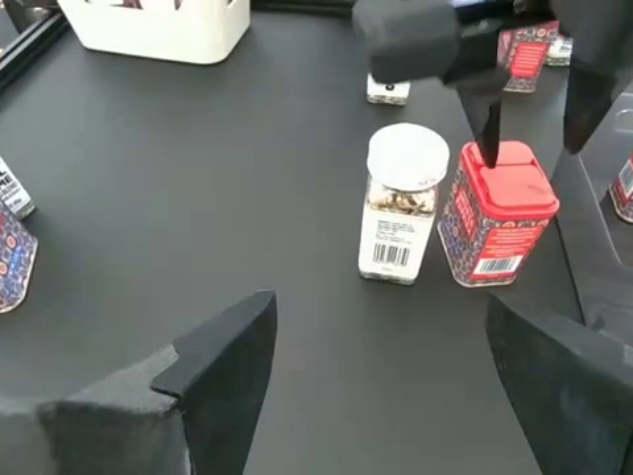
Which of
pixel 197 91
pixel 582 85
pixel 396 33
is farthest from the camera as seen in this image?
pixel 197 91

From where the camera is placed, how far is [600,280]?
266 mm

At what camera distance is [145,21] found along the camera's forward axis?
46.2 cm

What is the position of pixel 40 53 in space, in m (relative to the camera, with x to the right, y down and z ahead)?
(-0.313, -0.209, 0.501)

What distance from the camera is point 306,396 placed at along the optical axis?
25.6cm

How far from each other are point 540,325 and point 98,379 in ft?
0.87

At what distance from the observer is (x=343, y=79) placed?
1.554 ft

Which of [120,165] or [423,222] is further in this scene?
[120,165]

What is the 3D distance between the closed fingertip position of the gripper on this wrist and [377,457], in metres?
0.16

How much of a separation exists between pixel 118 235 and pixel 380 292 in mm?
205

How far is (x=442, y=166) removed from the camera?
22.9 cm

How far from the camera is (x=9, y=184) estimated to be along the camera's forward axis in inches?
12.77

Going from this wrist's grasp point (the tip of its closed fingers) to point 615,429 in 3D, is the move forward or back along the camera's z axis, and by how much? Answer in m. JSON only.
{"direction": "back", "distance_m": 0.048}

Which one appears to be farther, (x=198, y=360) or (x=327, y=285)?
(x=327, y=285)

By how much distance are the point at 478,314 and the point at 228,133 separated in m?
0.28

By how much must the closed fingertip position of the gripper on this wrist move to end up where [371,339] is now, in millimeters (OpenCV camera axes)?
(20, 47, 170)

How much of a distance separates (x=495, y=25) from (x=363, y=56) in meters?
0.35

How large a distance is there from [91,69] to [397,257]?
41.7 centimetres

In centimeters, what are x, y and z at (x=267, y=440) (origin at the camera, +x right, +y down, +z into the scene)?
(-2.8, 11.4, 24.1)

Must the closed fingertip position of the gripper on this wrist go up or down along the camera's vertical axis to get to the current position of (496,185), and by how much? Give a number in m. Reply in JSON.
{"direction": "up", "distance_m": 0.052}

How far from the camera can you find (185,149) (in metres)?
0.40

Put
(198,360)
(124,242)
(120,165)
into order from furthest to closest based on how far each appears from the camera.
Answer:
1. (120,165)
2. (124,242)
3. (198,360)

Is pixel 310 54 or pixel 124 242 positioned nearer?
pixel 124 242

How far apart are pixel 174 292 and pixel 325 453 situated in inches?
5.85

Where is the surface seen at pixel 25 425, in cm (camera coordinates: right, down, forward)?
(-2.4, 1.5, 3.6)

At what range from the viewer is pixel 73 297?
30.2 centimetres

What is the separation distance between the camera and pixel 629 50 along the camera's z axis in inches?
5.56
